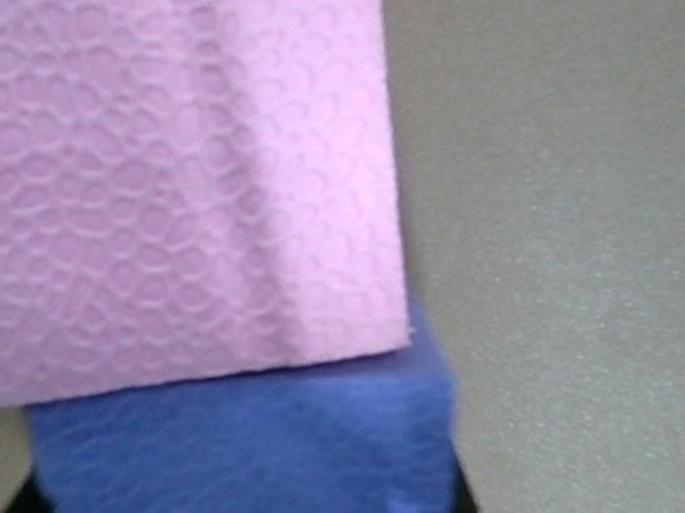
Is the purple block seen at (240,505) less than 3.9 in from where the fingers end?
Yes
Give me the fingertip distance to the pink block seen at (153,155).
Approximately 0.086 m
